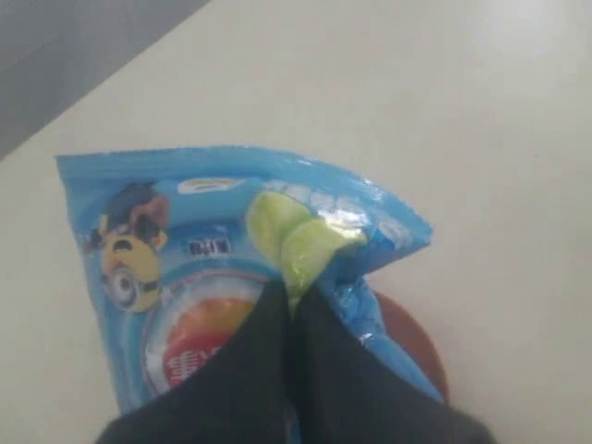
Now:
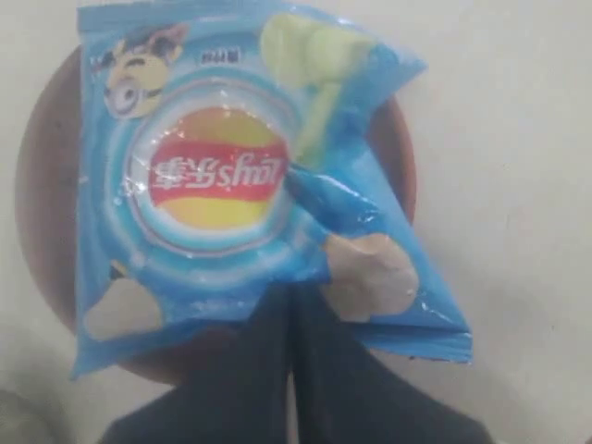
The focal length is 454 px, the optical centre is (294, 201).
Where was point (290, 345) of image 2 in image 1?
on the gripper
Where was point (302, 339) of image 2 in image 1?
on the gripper
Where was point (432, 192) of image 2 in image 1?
[465, 405]
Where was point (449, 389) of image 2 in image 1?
out of view
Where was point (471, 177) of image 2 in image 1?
[488, 396]
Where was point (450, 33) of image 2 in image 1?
[469, 306]
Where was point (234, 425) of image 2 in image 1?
on the gripper
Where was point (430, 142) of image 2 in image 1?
[461, 372]
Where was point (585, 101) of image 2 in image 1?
[553, 354]
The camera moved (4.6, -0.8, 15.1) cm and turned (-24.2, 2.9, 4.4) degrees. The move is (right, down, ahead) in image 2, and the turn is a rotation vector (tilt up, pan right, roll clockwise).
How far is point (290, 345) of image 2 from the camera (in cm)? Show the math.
Same point in image 1: it moves with the camera, so can't triangulate
Depth by eye ≈ 9.4 cm
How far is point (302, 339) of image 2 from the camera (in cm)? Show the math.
Same point in image 1: it moves with the camera, so can't triangulate
Depth by eye ≈ 8.6 cm
